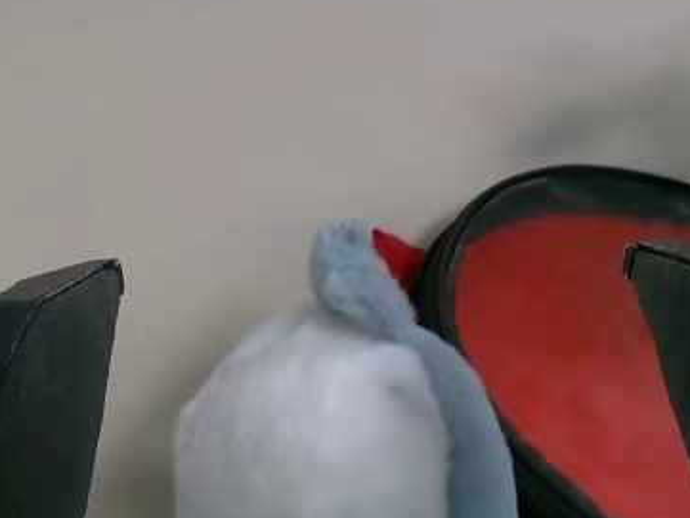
Operator: Can you measure the point at 526,406 to the point at 366,291, in centimeters?
Robot: 9.2 cm
Operator: How far back is the point at 526,406 relative to the point at 423,385, as seen by the camera, in centimeters?
Robot: 7.9 cm
Operator: Is the separation between the point at 415,476 and the camera under 7.8 cm?
Robot: No
Operator: what is distance of the point at 339,301 to the camera
Measure in centimeters.
Robot: 14.8 cm
Operator: Estimate the true distance between the point at 421,304 and the point at 423,385. Measure in centimeters.
Robot: 9.9 cm
